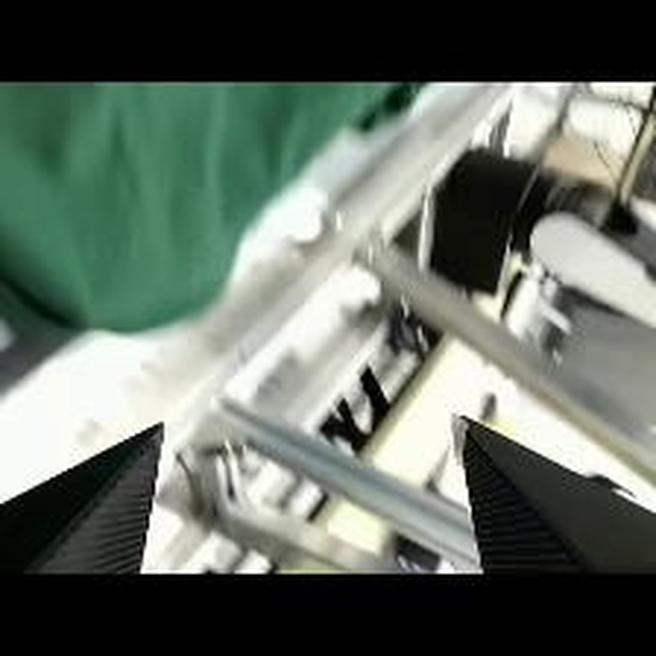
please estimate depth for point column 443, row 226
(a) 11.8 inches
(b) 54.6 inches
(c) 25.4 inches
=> (c)
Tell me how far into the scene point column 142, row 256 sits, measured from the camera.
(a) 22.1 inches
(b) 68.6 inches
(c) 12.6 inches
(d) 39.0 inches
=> (c)
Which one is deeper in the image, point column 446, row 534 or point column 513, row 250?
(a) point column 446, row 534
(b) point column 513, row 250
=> (b)
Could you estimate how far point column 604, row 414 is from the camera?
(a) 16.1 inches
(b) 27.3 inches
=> (a)
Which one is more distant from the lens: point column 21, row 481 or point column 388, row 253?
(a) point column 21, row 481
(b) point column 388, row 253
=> (b)
